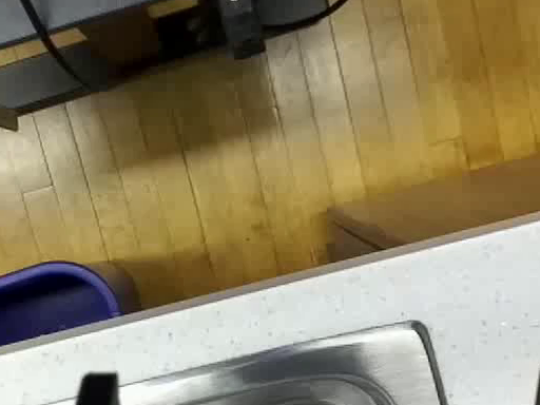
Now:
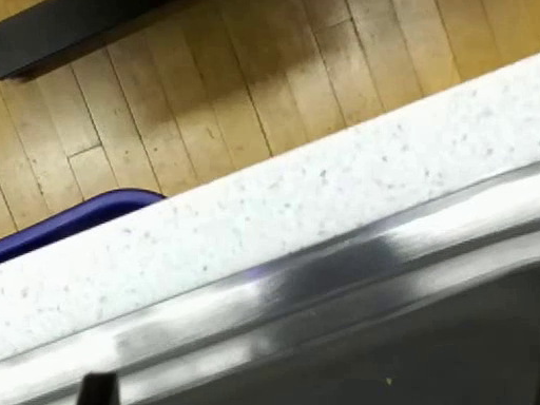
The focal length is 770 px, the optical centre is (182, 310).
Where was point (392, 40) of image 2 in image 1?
[308, 128]
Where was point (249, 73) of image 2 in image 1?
[185, 140]
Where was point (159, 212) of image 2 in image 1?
[67, 345]
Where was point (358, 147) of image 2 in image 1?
[192, 321]
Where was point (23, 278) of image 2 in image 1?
out of view
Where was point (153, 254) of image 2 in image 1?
[60, 371]
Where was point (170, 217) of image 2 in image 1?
[73, 349]
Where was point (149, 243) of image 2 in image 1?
[58, 363]
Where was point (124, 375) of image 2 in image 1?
out of view
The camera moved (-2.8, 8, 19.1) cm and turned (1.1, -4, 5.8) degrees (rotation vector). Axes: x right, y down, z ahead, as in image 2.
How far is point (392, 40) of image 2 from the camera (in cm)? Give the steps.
Same point in image 1: (308, 128)
Lens distortion: small
With the camera's turn undone = (308, 128) rotated by (-1.1, 4, -5.8) degrees = (345, 127)
Disparity in y = 127 − 40 = 87 px
Pixels from centre = 127 − 310 = -183 px
Depth = (focal length × move down − pixels from centre × move ahead) ÷ disparity = (770 × 8 − (-183) × 19.1) ÷ 87 = (6160 − (-3495.3)) ÷ 87 = 9655.3 ÷ 87 = 111.0 cm
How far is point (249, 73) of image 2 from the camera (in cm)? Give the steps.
Same point in image 1: (185, 140)
Lens distortion: small
With the camera's turn undone = (185, 140) rotated by (-1.1, 4, -5.8) degrees = (222, 153)
Disparity in y = 153 − 73 = 80 px
Pixels from centre = 153 − 310 = -157 px
Depth = (focal length × move down − pixels from centre × move ahead) ÷ disparity = (770 × 8 − (-157) × 19.1) ÷ 80 = (6160 − (-2998.7)) ÷ 80 = 9158.7 ÷ 80 = 114.5 cm
